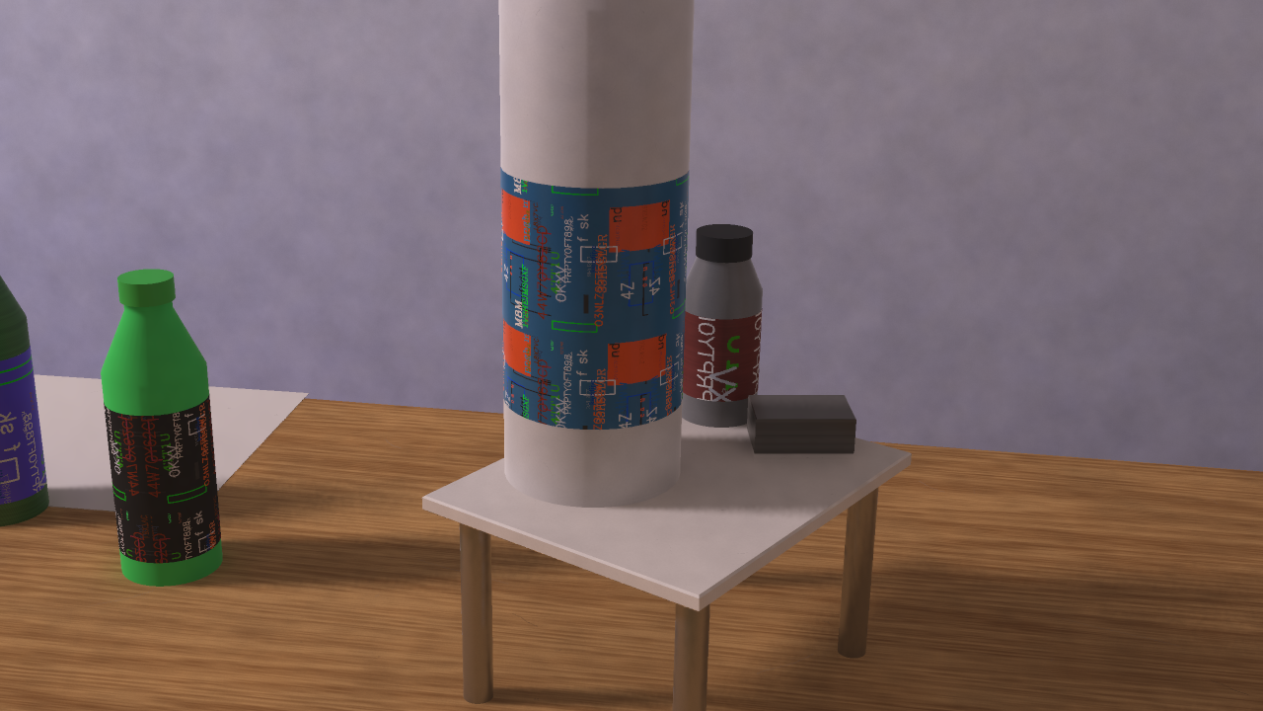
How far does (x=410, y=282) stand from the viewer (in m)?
1.476

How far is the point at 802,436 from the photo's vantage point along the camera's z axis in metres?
0.788

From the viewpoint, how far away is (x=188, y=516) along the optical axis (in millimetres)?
876

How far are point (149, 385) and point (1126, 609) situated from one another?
22.24 inches

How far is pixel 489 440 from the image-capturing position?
43.05 inches

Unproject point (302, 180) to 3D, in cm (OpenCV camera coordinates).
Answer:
(-31.4, -16.7, 145.9)

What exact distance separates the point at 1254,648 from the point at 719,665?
0.296 meters

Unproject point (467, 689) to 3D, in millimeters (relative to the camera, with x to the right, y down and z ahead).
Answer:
(-83, 169, 773)

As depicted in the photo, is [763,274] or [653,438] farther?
[763,274]

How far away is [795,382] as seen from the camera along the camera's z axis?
57.00 inches

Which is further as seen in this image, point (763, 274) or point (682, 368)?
point (763, 274)

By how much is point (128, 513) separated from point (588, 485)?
30.6cm

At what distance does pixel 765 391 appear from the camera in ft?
4.776

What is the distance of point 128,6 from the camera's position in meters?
1.429

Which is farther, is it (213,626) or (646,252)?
(213,626)

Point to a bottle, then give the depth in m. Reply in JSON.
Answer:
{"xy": [721, 328], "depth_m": 0.804}

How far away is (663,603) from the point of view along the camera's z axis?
874 millimetres

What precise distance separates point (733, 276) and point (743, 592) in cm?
20.0
